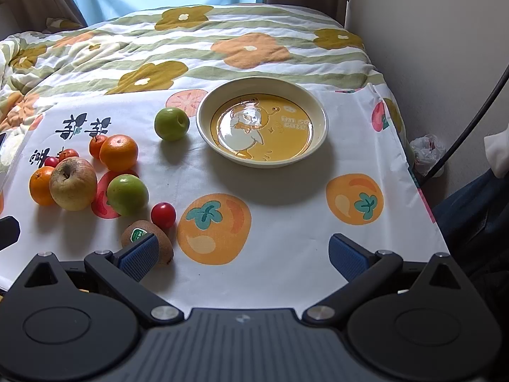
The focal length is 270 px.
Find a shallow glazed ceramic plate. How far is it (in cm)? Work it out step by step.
Pixel: (260, 122)
Edge pixels: (200, 103), (324, 140)
Size in the image = sqrt((324 - 200)^2 + (140 - 103)^2) = 129 px
Actual size ≈ 19.9 cm
Distance from the camera = focal length * actual size / size in the image = 270 * 19.9 / 129 = 41.7 cm
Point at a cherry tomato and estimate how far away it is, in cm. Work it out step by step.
Pixel: (164, 215)
Edge pixels: (150, 215), (176, 215)
Size in the image = 176 - 150 = 26 px
Actual size ≈ 3.2 cm
Distance from the camera = focal length * actual size / size in the image = 270 * 3.2 / 26 = 33.2 cm
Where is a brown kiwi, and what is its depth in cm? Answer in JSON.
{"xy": [166, 249], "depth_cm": 27.9}
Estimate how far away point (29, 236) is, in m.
0.300
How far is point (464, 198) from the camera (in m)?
0.324
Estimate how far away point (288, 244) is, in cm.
30.9
